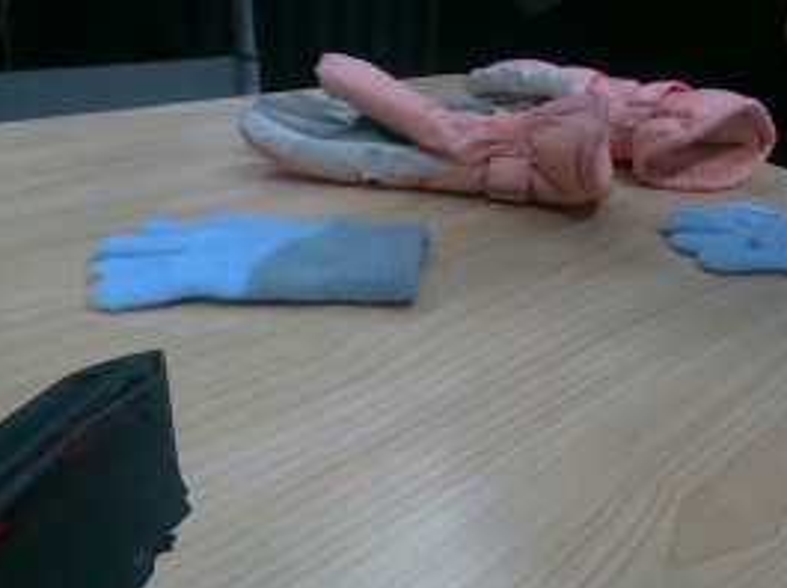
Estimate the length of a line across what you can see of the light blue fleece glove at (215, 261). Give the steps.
Real span ≈ 13.4 cm
Endpoints: (92, 265), (421, 255)
Apparent span = √((421 - 92)² + (265 - 255)²) = 329 px
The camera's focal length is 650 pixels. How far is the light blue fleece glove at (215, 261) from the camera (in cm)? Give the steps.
Depth = focal length × real span / apparent span = 650 × 13.4 / 329 = 26.5 cm
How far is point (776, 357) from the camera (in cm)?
24.6
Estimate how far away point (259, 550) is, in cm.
15.6
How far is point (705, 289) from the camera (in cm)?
29.0
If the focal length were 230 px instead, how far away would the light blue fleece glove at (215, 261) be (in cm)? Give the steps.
Depth = focal length × real span / apparent span = 230 × 13.4 / 329 = 9.4 cm
